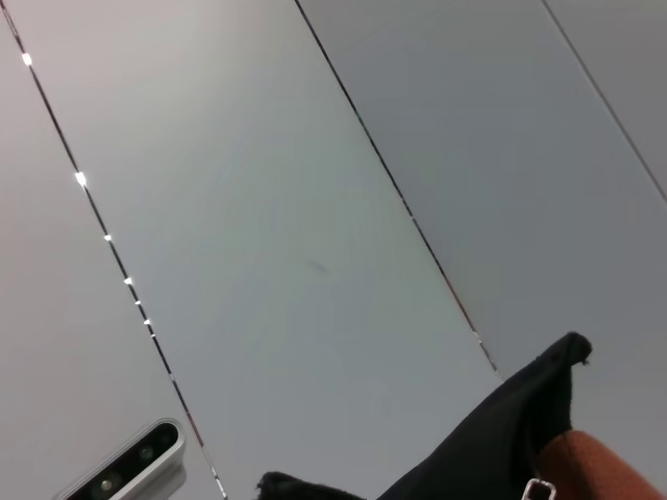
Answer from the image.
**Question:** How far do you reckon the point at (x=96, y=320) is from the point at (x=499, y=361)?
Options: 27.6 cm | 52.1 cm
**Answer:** 52.1 cm

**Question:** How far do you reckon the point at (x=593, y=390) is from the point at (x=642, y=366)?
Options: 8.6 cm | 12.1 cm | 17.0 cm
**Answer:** 8.6 cm

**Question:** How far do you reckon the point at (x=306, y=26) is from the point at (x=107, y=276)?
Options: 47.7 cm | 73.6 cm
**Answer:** 47.7 cm

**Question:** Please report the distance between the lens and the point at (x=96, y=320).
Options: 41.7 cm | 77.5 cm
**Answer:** 77.5 cm

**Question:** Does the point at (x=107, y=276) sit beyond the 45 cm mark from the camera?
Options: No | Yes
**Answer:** Yes

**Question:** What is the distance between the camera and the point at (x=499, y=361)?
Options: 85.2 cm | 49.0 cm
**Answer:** 85.2 cm

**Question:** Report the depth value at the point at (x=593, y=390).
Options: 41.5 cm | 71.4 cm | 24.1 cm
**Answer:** 71.4 cm

